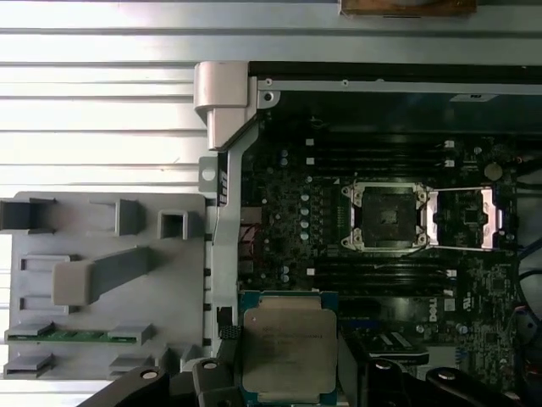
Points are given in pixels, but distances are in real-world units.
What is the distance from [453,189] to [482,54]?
176 millimetres

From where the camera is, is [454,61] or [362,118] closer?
[362,118]

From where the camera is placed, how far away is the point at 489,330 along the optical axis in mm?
363

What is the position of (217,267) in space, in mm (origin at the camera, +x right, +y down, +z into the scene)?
(-33, 38, 213)

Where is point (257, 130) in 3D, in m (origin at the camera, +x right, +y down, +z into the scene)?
(-0.008, -0.053, 0.232)

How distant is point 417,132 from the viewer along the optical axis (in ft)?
1.19

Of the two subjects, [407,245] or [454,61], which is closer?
[407,245]

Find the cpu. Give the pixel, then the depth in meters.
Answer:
[288,343], 0.151 meters

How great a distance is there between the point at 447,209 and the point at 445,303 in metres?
0.10

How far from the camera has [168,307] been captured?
37.6cm

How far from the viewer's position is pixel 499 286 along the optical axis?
363mm

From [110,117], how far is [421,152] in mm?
353

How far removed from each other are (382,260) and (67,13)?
0.46 meters

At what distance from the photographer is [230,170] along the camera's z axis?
23.1cm

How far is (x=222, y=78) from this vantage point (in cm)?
21.6

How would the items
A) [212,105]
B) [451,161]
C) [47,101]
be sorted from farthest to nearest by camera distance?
[47,101] > [451,161] > [212,105]

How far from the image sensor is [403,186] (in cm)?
36.3

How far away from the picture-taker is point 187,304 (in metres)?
0.38
